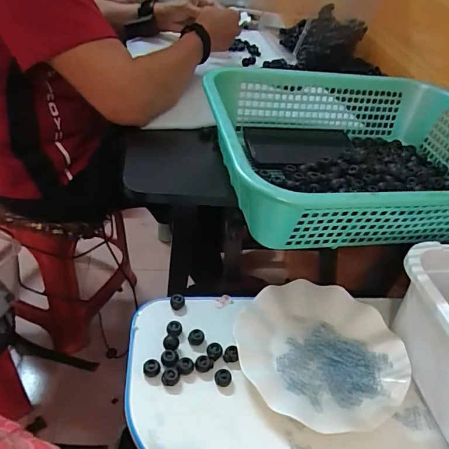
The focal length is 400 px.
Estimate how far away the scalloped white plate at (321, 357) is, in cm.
45.0
